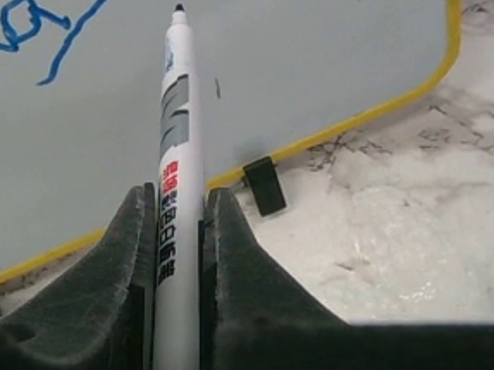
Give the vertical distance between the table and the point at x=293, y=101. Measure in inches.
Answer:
2.0 inches
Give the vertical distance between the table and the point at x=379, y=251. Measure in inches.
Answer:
0.0 inches
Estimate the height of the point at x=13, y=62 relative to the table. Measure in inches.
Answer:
4.7 inches
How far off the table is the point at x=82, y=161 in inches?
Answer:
2.6 inches
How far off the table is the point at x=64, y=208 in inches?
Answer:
1.8 inches
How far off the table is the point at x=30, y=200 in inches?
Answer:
2.2 inches
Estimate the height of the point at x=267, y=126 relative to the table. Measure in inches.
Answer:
1.7 inches
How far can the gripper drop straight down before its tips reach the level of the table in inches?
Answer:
6.7 inches
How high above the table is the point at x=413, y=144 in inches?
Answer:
0.0 inches
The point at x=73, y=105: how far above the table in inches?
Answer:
3.6 inches
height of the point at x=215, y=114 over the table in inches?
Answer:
2.4 inches
